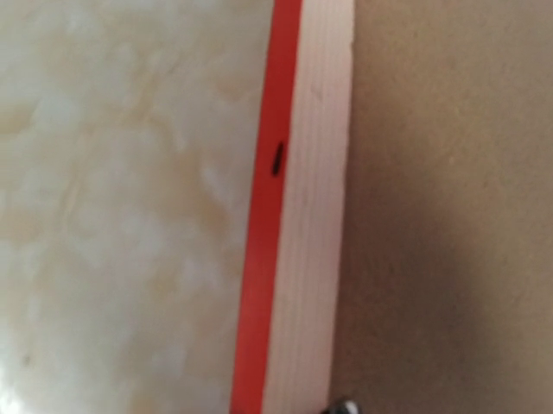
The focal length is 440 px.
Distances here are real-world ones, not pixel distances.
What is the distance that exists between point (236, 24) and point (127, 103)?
2.08 inches

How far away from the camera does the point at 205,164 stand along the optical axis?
0.15 meters

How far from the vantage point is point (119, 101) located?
0.14 m

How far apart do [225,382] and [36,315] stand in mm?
64

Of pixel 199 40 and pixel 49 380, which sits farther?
pixel 199 40

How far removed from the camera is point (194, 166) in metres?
0.15

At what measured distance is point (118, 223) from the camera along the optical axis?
0.14 meters

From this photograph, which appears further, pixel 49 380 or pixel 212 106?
pixel 212 106

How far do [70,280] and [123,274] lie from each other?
0.02 meters

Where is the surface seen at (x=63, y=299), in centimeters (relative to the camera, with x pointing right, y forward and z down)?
(-6.5, 12.8, 2.9)

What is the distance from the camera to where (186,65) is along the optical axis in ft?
0.50

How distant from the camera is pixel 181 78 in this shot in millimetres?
152

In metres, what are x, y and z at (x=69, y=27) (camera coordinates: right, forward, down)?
(-0.072, 0.142, -0.064)

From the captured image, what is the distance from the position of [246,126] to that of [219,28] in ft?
0.13

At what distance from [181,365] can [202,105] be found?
8.9 centimetres

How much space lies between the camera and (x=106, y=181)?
0.14 meters

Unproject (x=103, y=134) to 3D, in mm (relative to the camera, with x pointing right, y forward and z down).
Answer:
(-57, 141, -25)

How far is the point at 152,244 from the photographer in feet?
0.46

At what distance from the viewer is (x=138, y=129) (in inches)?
5.71

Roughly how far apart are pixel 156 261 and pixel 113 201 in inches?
0.96

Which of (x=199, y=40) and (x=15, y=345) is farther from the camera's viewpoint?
(x=199, y=40)
